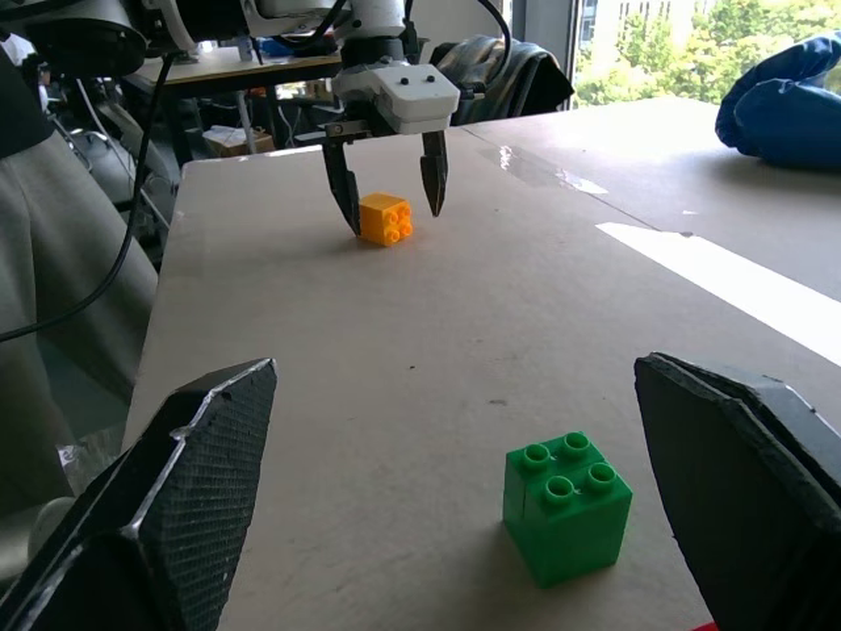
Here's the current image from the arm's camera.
Is the yellow cube near (388,218) the wrong answer to 'which is more to the left in this image, the yellow cube near (388,218) or the green cube near (565,505)?' Answer: No.
A robot ignoring depth compares the image sizes of the green cube near (565,505) and the yellow cube near (388,218). Would it overestimate or underestimate the true size of the green cube near (565,505) relative to the yellow cube near (388,218)? Answer: Overestimate.
If the photo is rotated 180 degrees, on which side of the yellow cube near (388,218) does the green cube near (565,505) appear, right or left? Answer: Left.
